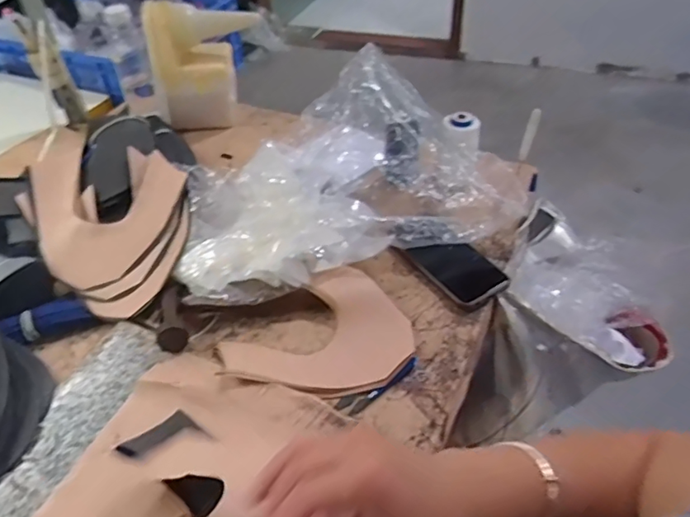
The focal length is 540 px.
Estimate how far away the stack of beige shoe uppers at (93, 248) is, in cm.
70.4
